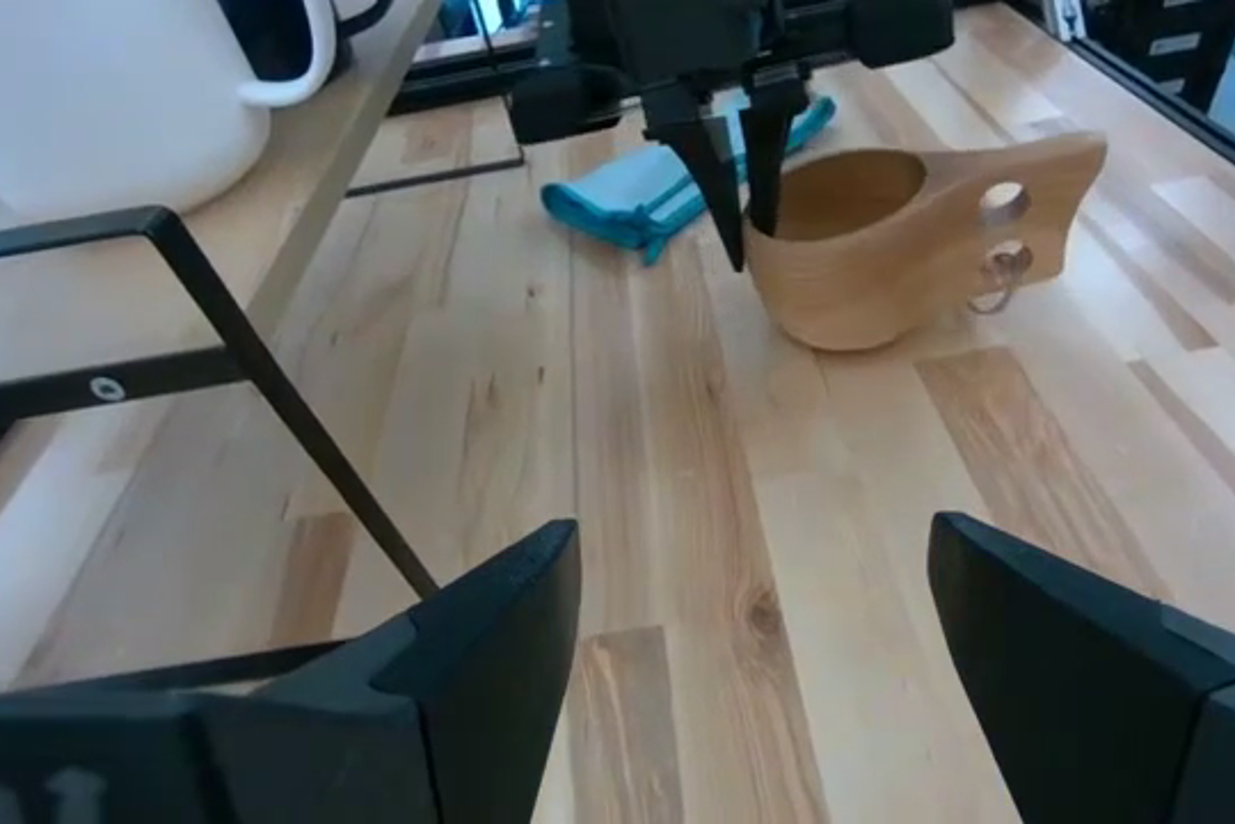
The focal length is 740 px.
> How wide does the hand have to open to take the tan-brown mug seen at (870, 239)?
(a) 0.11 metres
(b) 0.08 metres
b
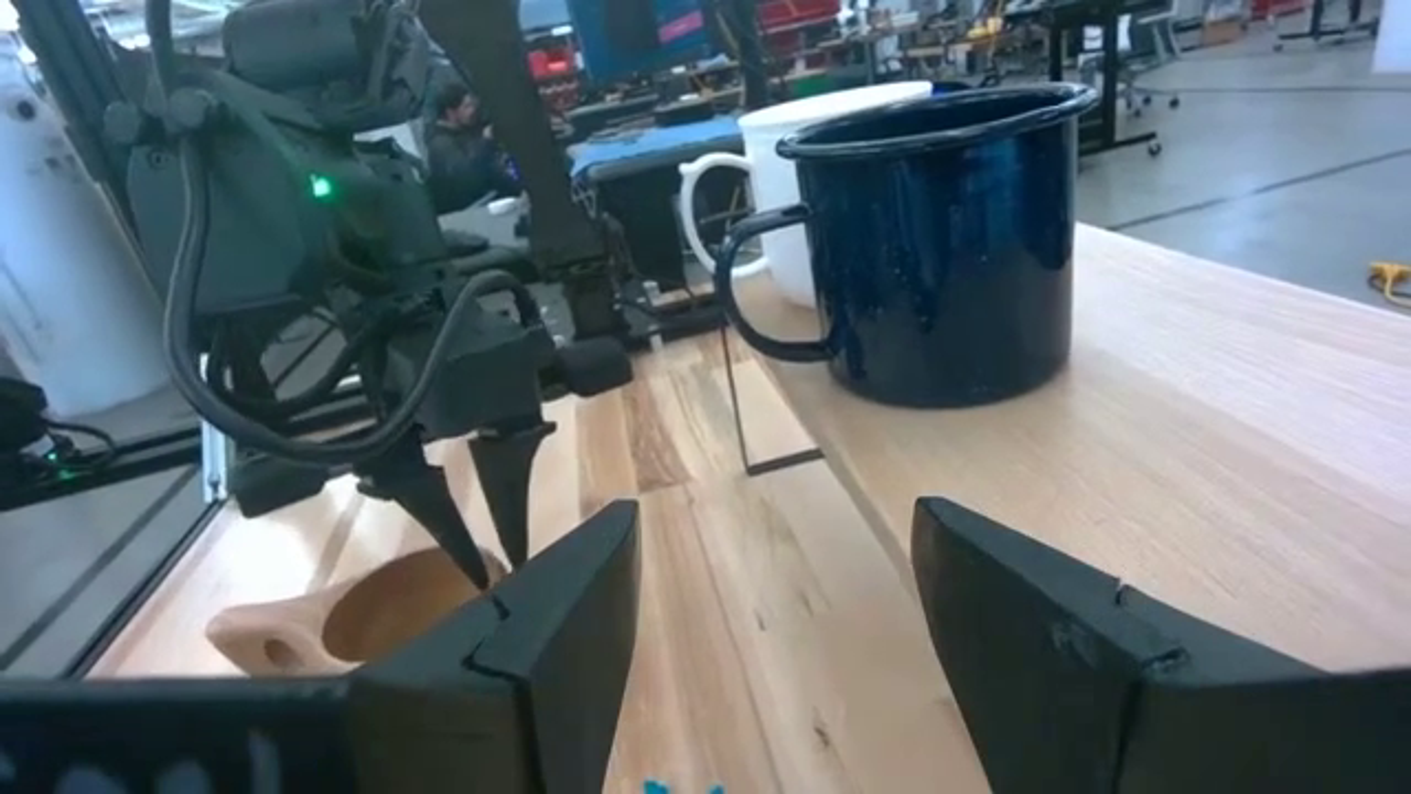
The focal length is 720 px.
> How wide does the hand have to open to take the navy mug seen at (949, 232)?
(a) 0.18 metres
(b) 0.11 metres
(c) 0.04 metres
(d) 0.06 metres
b
